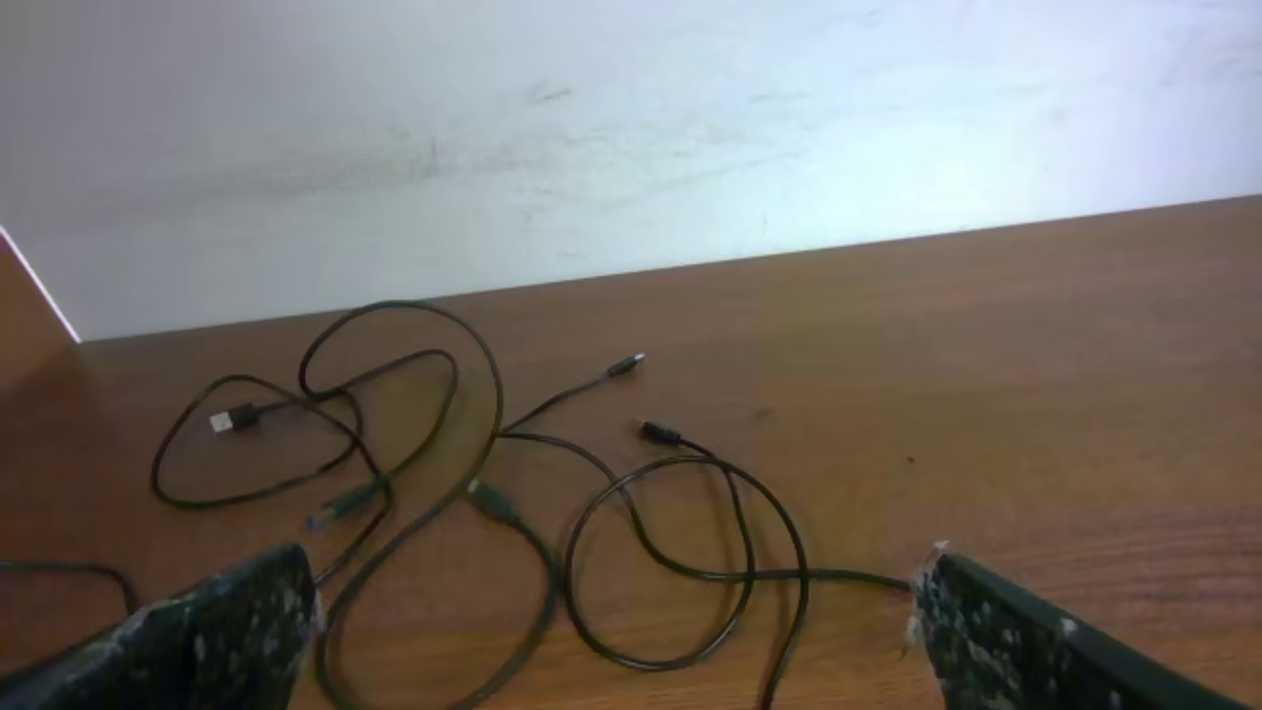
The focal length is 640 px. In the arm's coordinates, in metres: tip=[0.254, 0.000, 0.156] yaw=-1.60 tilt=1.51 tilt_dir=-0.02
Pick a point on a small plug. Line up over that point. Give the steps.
Small plug: at (624, 365)
Spot straight below the gripper: below the image
Gap right in the image ~ -0.029 m
Gap up in the image ~ 0.337 m
Image right, in the arm's axes = (cos(yaw), sin(yaw)) = (cos(-1.60), sin(-1.60)) = (-0.029, -1.000)
Image up, in the arm's axes = (-sin(yaw), cos(yaw)) = (1.000, -0.029)
Move = gap right * image right + gap up * image up = -0.029 * (-0.029, -1.000) + 0.337 * (1.000, -0.029) = (0.338, 0.019) m
New position = tip + move = (0.254, 0.000) + (0.338, 0.019) = (0.592, 0.019) m
Length of the move = sqrt(0.338**2 + 0.019**2) = 0.339 m
Lined up before moving (within 0.02 m)? 0.339 >= 0.02, so no
